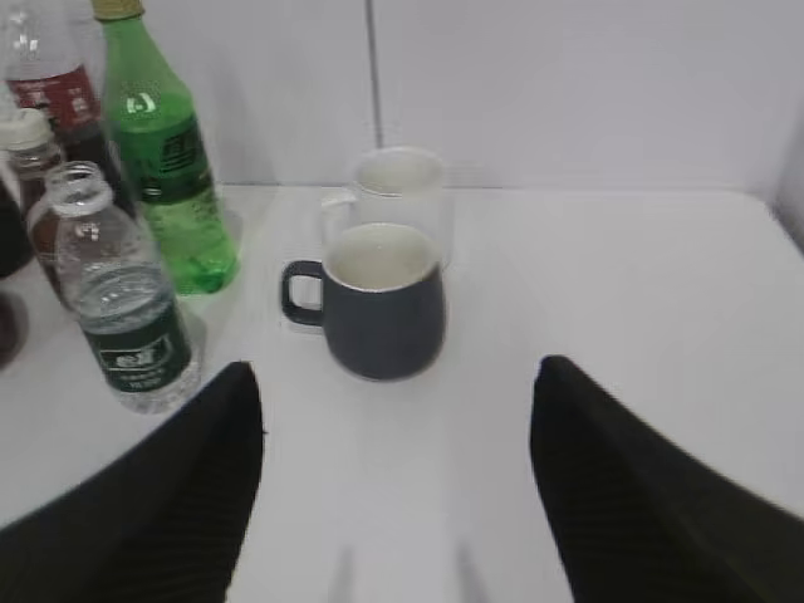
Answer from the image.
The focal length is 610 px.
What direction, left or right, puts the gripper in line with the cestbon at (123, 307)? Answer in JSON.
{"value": "left"}
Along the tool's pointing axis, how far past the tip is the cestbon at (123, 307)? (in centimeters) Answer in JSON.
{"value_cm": 22.6}
